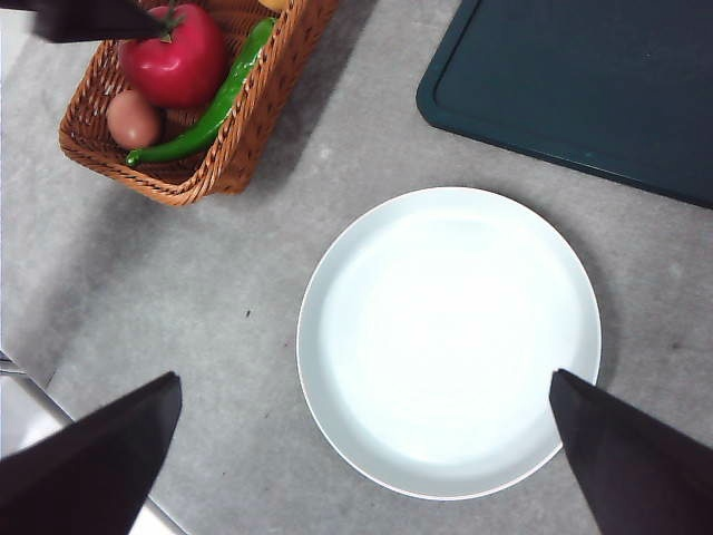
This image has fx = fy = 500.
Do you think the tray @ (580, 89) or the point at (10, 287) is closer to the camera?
the tray @ (580, 89)
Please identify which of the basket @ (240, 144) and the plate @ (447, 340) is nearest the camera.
the plate
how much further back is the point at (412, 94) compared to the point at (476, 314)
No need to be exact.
approximately 7 cm
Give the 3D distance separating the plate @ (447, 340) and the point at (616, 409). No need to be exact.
approximately 21 cm
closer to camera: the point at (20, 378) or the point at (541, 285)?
the point at (541, 285)
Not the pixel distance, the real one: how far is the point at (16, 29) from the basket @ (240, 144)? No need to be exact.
approximately 49 cm
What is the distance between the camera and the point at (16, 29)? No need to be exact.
approximately 64 cm
